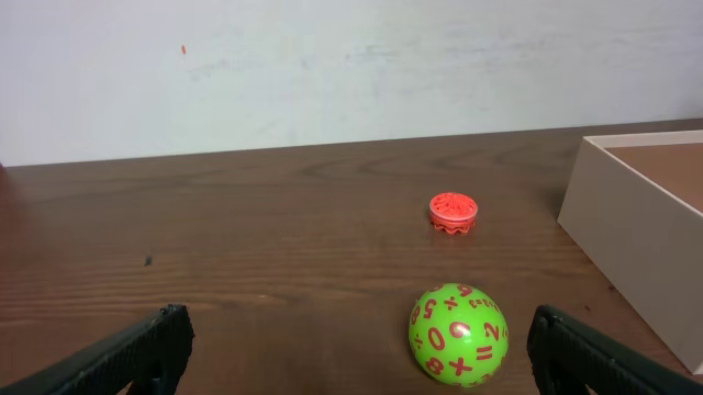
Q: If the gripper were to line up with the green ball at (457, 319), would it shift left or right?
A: right
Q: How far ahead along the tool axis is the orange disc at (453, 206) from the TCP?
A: 10.9 inches
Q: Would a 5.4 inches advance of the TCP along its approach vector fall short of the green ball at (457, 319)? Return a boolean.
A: false
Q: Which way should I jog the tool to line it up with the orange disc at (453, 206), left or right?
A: right
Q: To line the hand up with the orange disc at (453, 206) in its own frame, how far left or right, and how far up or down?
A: right 4.2 inches; down 4.3 inches
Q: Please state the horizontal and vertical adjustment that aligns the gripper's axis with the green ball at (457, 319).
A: right 2.5 inches; down 3.5 inches
